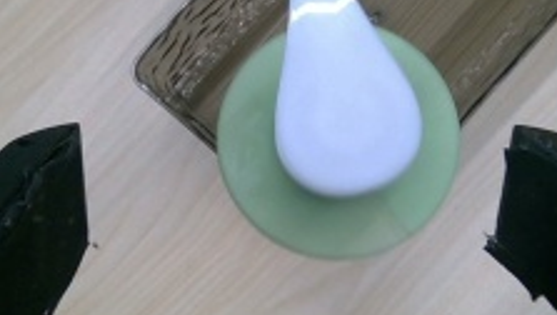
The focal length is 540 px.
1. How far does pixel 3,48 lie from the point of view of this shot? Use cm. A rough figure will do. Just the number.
38
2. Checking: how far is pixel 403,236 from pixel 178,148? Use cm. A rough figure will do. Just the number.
22
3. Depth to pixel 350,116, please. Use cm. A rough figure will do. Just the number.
12
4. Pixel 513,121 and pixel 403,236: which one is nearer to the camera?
pixel 403,236
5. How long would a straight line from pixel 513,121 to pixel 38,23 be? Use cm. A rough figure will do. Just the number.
33
